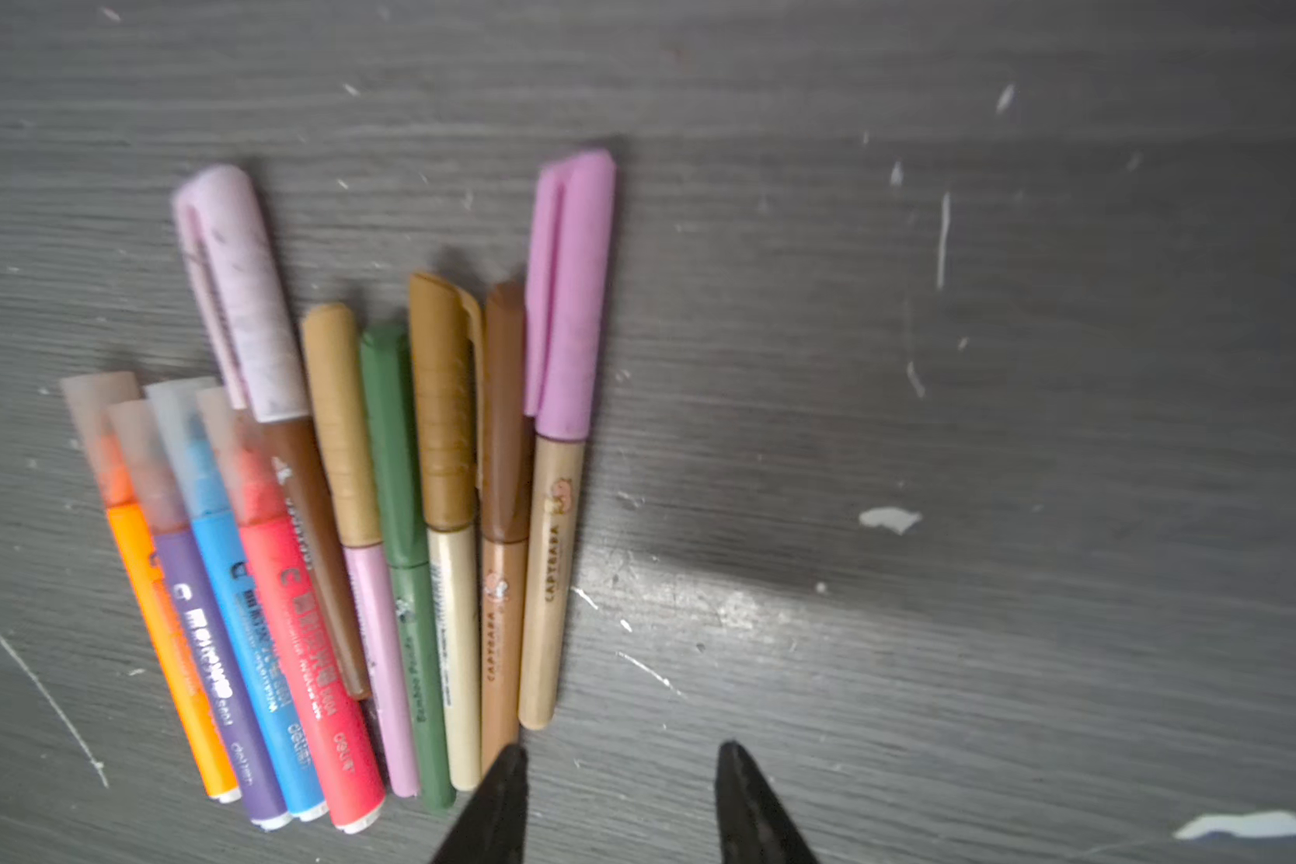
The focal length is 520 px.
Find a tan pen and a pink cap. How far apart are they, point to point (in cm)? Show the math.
Tan pen: pixel (444, 308), depth ≈ 12.3 cm
Pink cap: pixel (562, 289), depth ≈ 11.7 cm
Offset across the image ≈ 2.9 cm
Depth offset = 12.3 - 11.7 = 0.6 cm
Straight-line distance = √(offset across the image² + depth offset²) = √(2.9² + 0.6²) = 3.0 cm
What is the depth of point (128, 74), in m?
0.13
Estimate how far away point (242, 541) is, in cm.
14.6
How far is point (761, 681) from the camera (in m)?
0.14
